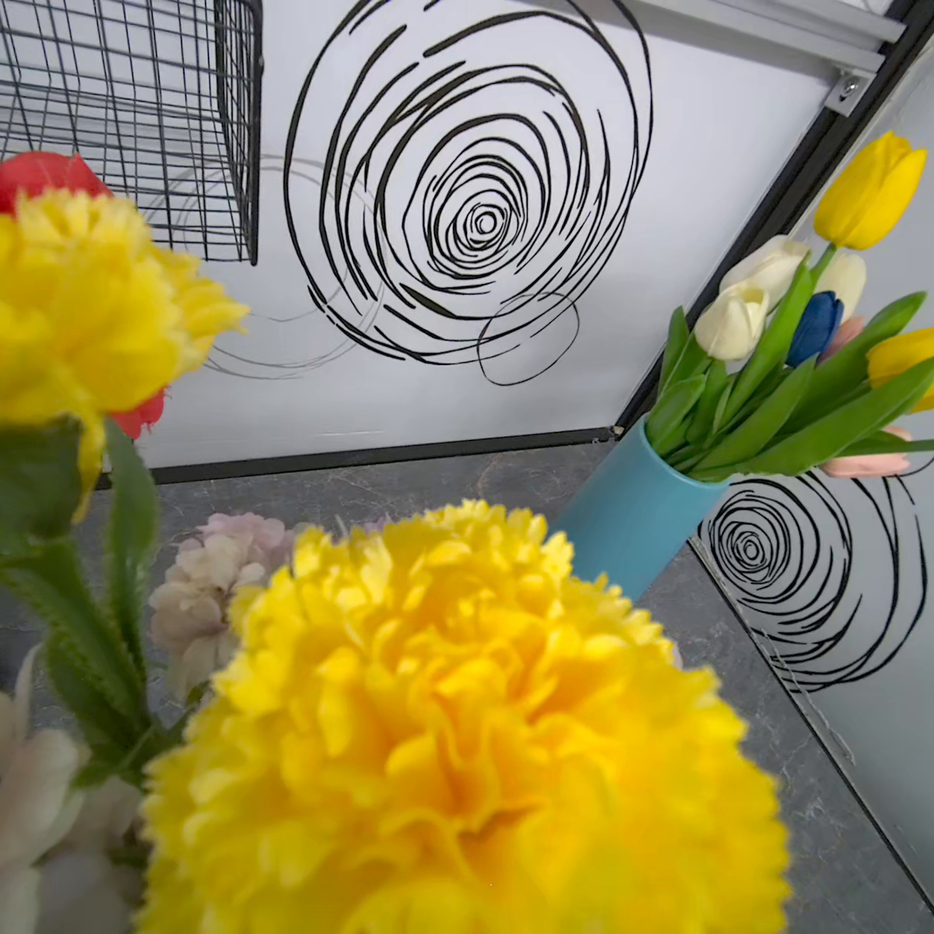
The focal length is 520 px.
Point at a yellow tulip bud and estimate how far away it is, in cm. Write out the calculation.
Position in the image: (861, 208)
Edges: (841, 172), (903, 213)
Span in pixels = sqrt((903 - 841)^2 + (213 - 172)^2) = 74 px
Actual span: about 3.3 cm
Depth = focal length * actual span / span in pixels = 520 * 3.3 / 74 = 23.2 cm
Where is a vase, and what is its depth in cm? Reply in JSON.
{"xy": [637, 510], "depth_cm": 36.6}
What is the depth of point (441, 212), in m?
0.44
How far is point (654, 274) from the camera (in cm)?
56.6
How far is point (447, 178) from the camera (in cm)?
42.4
